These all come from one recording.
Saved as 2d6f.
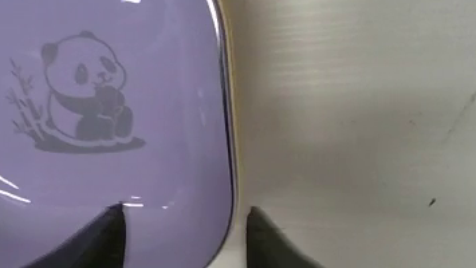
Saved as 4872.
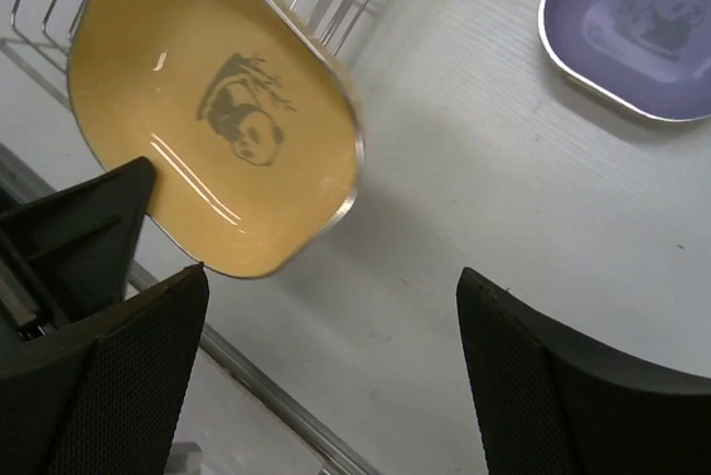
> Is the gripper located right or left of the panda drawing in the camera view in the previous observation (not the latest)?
Right
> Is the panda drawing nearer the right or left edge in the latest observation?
Left
